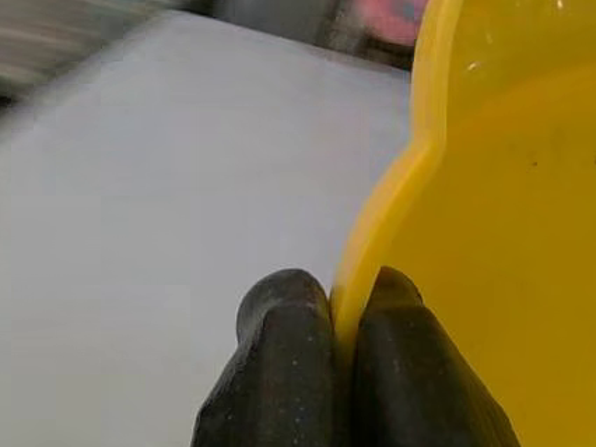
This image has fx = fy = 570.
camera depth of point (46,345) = 7 inches.
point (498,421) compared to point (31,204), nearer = Point (498,421).
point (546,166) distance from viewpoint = 5 inches.
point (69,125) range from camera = 13 inches.
